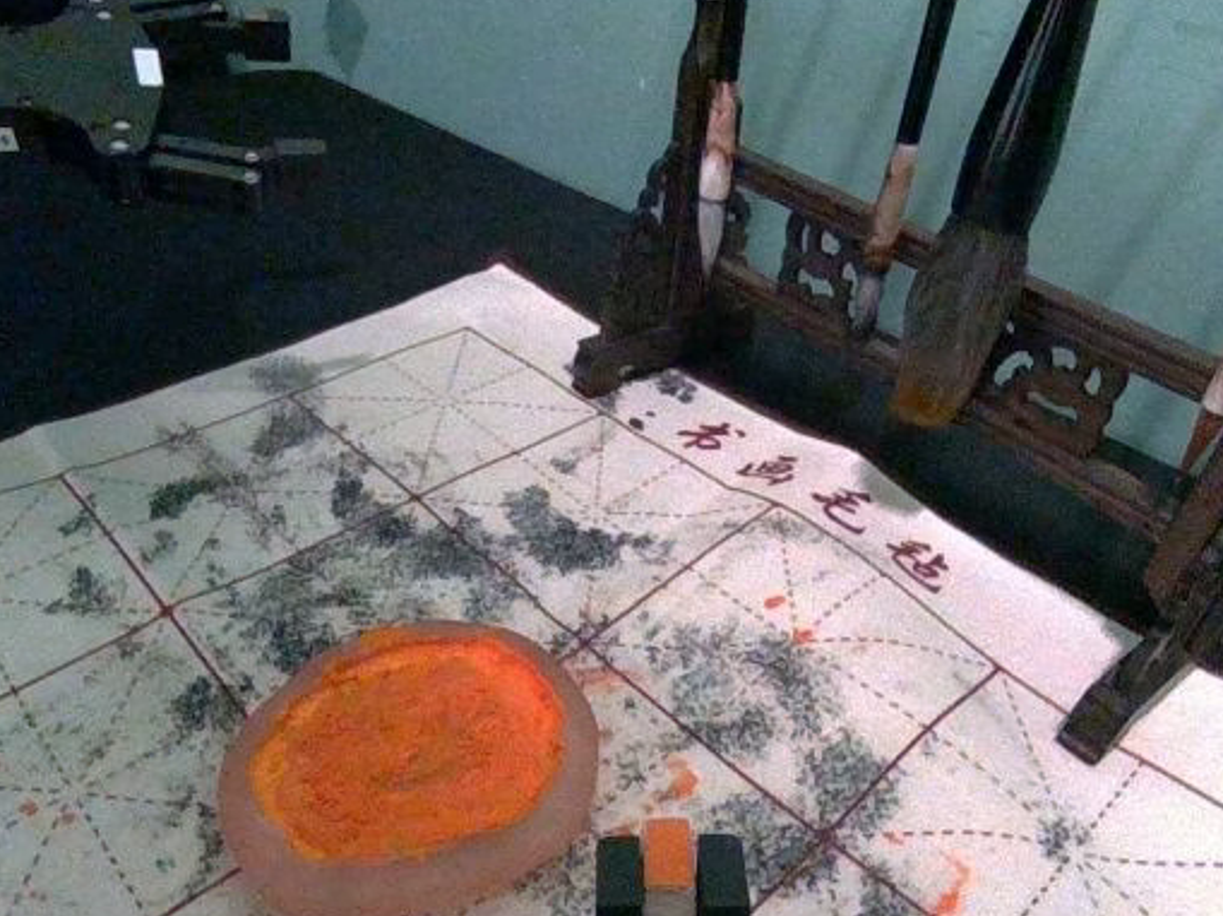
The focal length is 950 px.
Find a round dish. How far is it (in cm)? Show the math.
Location: (311, 885)
Edges: (219, 791), (596, 749)
Span in the image = sqrt((596 - 219)^2 + (791 - 749)^2) = 379 px
Real span: about 10.2 cm
Depth = focal length * real span / span in the image = 950 * 10.2 / 379 = 25.6 cm
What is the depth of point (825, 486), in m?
0.37
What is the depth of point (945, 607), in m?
0.33
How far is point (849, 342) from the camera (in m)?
0.36
